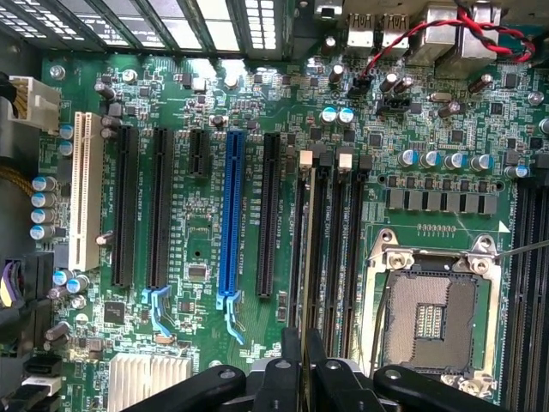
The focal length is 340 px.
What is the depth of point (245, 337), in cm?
19.6
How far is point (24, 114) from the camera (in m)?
0.170
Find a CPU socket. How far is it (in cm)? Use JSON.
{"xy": [429, 318], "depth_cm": 19.2}
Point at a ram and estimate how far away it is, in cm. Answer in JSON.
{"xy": [309, 251], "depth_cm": 19.3}
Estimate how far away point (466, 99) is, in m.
0.189
